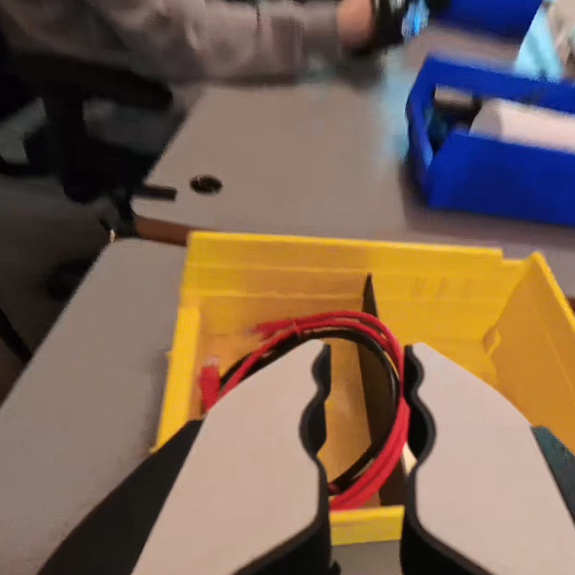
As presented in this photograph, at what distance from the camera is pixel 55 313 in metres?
1.377

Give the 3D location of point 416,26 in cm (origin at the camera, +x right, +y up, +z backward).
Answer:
(21.7, 39.7, -77.2)

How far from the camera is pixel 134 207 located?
52.5cm

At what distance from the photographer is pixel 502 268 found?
0.362 meters

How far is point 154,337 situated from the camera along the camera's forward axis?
1.347ft

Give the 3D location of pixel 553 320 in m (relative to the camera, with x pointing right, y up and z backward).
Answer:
(0.211, -0.027, -0.321)

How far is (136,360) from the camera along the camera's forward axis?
393mm

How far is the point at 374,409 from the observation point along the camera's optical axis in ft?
1.062

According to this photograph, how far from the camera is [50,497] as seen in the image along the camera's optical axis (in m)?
0.309

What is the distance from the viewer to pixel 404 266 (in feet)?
1.190

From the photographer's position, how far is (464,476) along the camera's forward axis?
0.237 feet
